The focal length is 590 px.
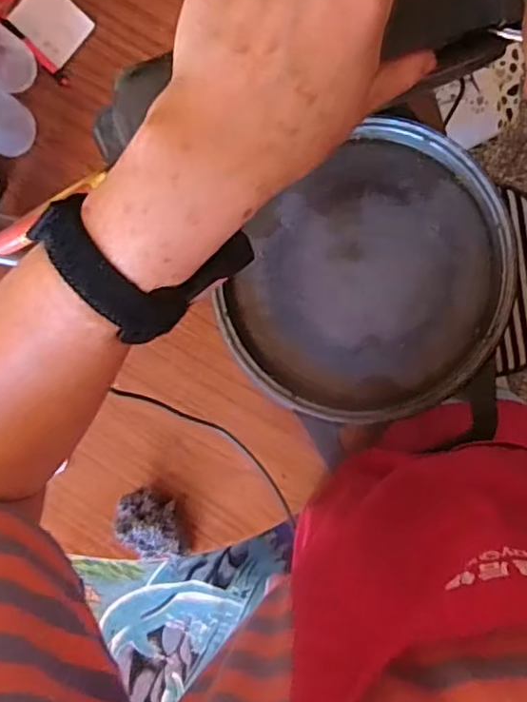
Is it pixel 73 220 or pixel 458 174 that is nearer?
pixel 73 220

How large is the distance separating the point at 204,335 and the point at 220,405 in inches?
3.59

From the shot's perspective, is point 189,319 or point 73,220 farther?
point 189,319

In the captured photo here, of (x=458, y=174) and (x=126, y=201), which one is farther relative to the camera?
(x=458, y=174)

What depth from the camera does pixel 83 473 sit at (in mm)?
799

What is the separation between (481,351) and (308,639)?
441 mm

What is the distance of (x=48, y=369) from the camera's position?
0.274m

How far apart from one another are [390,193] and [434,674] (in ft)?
1.728

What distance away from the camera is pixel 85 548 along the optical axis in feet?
2.590

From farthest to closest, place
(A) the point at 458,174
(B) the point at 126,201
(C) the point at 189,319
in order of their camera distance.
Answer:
(C) the point at 189,319 > (A) the point at 458,174 > (B) the point at 126,201

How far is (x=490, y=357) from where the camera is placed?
2.074ft

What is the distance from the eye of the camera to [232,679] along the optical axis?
27.3 cm

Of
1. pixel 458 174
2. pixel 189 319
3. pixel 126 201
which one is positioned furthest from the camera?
pixel 189 319

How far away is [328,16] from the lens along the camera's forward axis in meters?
0.229

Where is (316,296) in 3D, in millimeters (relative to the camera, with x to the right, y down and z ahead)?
(64, -64, 688)

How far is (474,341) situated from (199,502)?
40.7 centimetres

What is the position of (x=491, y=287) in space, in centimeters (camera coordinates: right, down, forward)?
(25.7, -7.1, 64.1)

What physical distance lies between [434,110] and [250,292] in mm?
314

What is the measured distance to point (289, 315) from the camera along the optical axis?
2.276ft

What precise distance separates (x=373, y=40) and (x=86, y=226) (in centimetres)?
14.2

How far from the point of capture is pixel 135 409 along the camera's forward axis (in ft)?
2.586

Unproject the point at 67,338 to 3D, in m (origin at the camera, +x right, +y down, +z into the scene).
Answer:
(-0.084, -0.005, 0.268)

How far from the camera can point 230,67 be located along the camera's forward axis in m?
0.236
